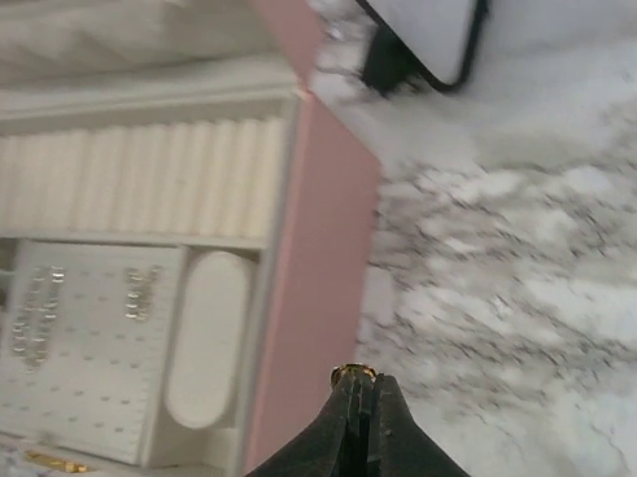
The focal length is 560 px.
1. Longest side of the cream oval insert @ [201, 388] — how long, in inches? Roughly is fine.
3 in.
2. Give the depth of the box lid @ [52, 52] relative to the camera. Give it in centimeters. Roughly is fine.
25 cm.
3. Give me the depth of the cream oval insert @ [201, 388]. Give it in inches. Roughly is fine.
9 in.
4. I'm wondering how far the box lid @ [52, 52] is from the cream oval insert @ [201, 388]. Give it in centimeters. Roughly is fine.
17 cm.
